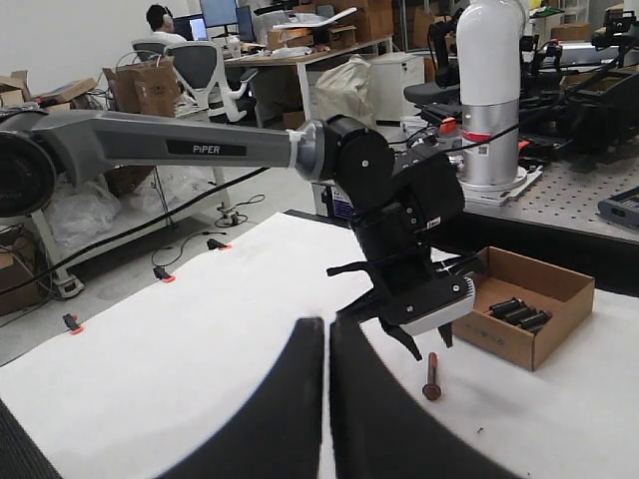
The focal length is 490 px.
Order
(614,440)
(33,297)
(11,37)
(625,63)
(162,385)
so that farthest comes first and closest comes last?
(11,37) > (33,297) > (625,63) > (162,385) > (614,440)

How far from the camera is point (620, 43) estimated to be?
1332mm

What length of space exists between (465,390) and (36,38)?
155.29 inches

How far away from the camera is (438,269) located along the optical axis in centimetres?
46.4

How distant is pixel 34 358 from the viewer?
28.12 inches

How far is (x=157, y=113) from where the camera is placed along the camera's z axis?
100.52 inches

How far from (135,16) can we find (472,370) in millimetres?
4313

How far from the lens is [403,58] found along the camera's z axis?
391.3 centimetres

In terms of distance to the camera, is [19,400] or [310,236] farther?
[310,236]

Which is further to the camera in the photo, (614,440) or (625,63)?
(625,63)

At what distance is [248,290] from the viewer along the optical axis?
800 millimetres

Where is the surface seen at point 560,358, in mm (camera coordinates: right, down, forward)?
(269, 161, 563)

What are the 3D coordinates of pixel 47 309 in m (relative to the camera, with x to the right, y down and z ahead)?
(-1.307, 0.436, 2.332)

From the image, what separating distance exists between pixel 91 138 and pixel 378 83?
3854 millimetres

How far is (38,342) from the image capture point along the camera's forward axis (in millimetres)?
2080

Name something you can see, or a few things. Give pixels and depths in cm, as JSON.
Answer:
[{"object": "copper-coloured bolt", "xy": [431, 375], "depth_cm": 55.5}, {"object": "cardboard box", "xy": [519, 340], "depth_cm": 54.4}]

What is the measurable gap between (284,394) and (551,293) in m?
0.661

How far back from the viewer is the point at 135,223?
8.756 ft
